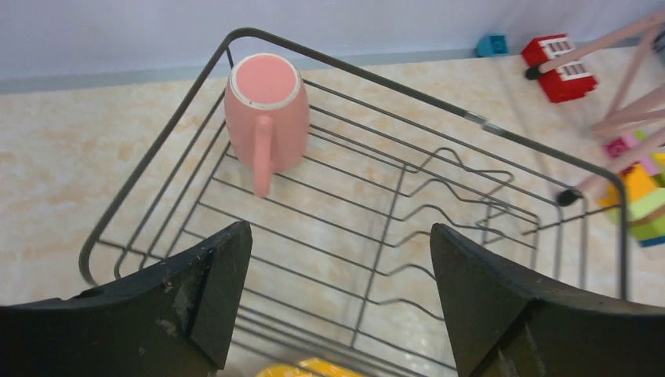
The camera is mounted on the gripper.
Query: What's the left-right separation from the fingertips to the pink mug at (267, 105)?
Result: For the pink mug at (267, 105): 5.7 cm to the left.
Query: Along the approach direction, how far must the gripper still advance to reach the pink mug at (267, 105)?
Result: Approx. 14.4 cm.
